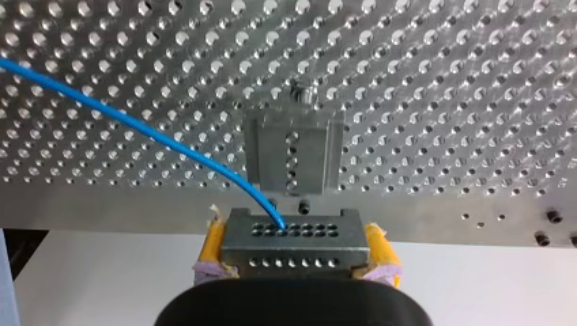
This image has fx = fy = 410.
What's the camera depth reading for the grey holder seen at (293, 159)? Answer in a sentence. The picture puts the grey holder seen at (293, 159) at a depth of 0.186 m.
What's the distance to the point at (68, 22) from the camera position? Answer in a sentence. The camera's distance to the point at (68, 22) comes out to 0.271 m.
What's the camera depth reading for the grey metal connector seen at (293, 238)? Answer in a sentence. From the lens, the grey metal connector seen at (293, 238) is about 0.127 m away.
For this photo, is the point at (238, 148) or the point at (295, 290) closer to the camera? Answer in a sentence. Between the point at (238, 148) and the point at (295, 290), the lens is nearest to the point at (295, 290).
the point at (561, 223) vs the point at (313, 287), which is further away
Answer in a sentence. Seen from the camera, of the point at (561, 223) and the point at (313, 287) the further one is the point at (561, 223).
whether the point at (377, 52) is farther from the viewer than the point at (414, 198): no
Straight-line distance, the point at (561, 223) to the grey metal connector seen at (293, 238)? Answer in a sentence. From the point at (561, 223) to the grey metal connector seen at (293, 238) it is 0.323 m.
